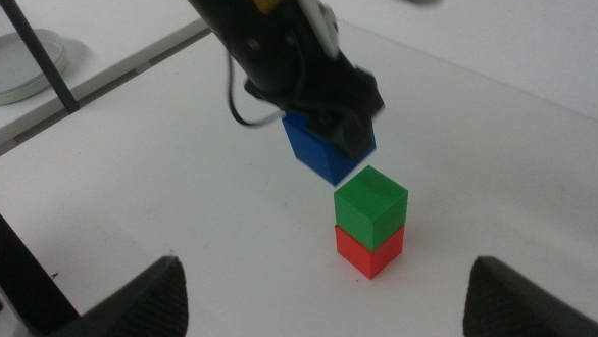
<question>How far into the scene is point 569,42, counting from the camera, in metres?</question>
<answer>roughly 0.561 m</answer>
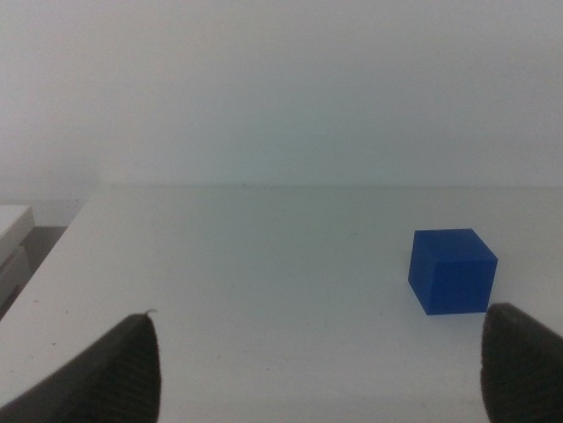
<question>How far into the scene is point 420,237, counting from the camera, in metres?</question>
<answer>roughly 0.434 m</answer>
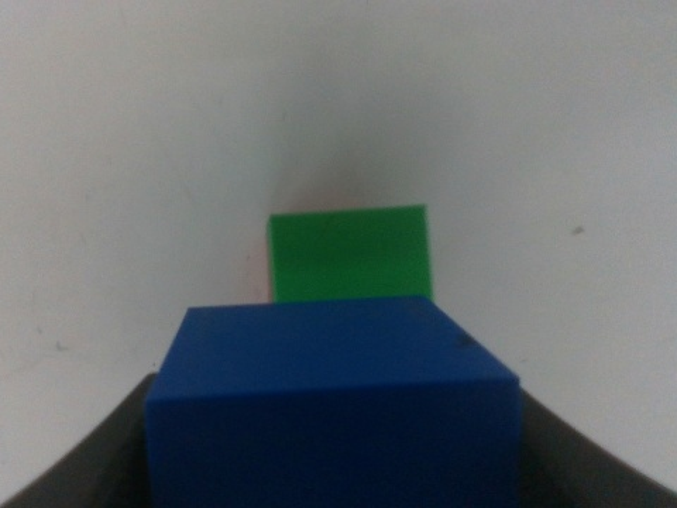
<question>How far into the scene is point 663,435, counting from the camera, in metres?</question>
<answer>roughly 0.317 m</answer>
